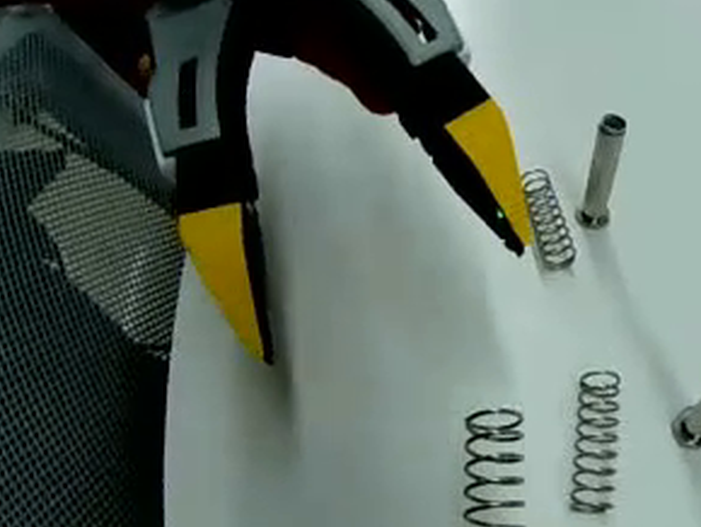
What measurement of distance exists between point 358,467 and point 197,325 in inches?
4.14

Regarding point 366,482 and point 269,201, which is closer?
point 366,482

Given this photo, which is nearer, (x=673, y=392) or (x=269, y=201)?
(x=673, y=392)

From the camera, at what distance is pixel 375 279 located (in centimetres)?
22.5

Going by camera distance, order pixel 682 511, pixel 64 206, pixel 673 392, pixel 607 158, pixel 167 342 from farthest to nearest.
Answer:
pixel 167 342
pixel 64 206
pixel 607 158
pixel 673 392
pixel 682 511

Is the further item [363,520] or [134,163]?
[134,163]

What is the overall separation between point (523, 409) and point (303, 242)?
13.0 cm

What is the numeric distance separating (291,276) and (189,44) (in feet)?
0.381

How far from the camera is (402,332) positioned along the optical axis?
8.07 inches

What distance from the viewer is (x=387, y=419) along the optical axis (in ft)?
0.602

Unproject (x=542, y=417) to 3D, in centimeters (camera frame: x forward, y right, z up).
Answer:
(16.9, 6.8, -5.6)

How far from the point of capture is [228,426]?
198 mm

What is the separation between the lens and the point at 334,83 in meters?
0.336

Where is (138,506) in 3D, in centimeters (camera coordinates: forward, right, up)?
(20.5, -10.5, -10.5)

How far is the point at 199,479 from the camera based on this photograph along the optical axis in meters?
0.186

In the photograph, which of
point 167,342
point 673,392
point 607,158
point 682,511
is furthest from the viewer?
point 167,342

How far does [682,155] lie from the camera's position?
235 mm

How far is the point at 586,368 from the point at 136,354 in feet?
0.699

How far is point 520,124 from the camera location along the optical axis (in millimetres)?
272

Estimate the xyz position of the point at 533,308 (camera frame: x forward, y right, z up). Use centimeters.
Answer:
(19.8, 7.4, -1.8)

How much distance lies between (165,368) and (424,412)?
0.484 feet

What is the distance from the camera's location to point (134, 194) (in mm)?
282

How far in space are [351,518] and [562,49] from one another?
0.324 metres
